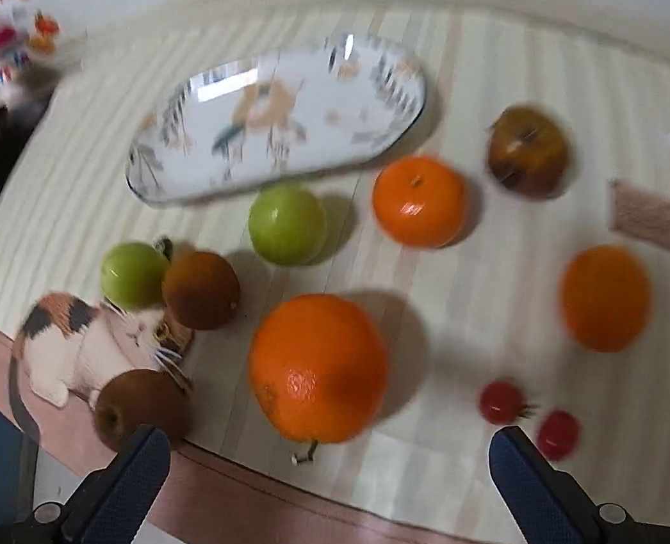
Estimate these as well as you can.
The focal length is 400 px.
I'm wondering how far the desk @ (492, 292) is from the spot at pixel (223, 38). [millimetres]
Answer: Looks like 436 millimetres.
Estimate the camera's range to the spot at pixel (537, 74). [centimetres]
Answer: 30.4 centimetres or so.
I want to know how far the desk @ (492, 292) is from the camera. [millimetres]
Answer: The desk @ (492, 292) sits about 245 millimetres away.
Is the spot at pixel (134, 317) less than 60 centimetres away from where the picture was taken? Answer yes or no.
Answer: Yes
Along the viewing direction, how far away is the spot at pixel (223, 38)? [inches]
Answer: Depth: 16.9 inches.
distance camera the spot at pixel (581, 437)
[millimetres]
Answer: Maybe 197 millimetres.
